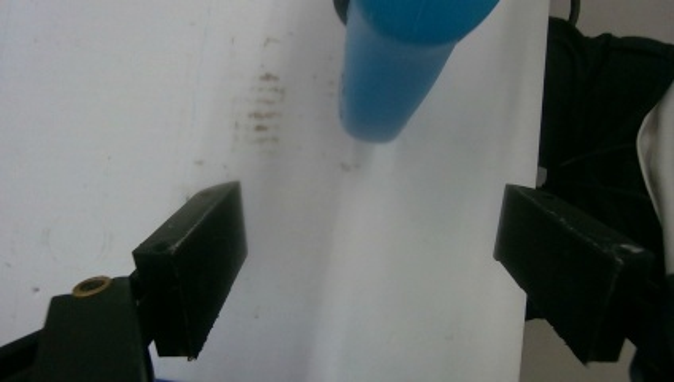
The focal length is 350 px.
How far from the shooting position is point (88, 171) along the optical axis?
294 millimetres

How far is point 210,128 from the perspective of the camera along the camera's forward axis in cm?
29.6

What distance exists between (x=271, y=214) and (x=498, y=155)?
19.9 cm

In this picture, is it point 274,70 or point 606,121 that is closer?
point 274,70

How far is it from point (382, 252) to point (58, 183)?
28.3 cm

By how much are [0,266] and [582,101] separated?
2.004 ft

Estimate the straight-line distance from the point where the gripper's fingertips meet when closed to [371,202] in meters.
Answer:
0.18

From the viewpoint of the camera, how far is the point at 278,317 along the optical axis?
0.28m

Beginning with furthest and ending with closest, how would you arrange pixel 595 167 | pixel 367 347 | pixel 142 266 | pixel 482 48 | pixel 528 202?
pixel 595 167
pixel 482 48
pixel 367 347
pixel 528 202
pixel 142 266

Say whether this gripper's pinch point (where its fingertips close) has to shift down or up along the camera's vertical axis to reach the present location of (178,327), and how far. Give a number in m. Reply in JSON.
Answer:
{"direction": "down", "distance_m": 0.021}

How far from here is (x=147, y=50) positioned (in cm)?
30.2

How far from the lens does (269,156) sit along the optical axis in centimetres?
29.4

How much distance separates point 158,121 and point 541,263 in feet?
1.00

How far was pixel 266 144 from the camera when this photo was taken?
0.29 m

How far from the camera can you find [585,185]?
0.39m

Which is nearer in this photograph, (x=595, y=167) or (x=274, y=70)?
(x=274, y=70)

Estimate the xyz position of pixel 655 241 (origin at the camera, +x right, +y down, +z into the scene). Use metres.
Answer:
(0.340, 0.053, 0.366)

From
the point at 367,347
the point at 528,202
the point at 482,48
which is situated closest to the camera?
the point at 528,202

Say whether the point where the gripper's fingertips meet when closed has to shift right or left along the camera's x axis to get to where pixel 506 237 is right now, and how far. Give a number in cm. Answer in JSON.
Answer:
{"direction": "right", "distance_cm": 3.9}

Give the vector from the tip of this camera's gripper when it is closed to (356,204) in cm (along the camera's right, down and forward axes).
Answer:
(0.7, 0.4, 17.6)

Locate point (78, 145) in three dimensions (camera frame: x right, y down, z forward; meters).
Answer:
(-0.223, -0.039, 0.296)

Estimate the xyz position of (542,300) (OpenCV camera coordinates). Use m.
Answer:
(0.050, 0.027, 0.084)

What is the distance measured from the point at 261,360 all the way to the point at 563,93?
1.455ft

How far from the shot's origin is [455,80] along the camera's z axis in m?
0.30

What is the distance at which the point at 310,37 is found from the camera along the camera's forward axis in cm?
30.2

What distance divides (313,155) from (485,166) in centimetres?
14.6

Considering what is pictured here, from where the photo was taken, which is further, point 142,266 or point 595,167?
point 595,167
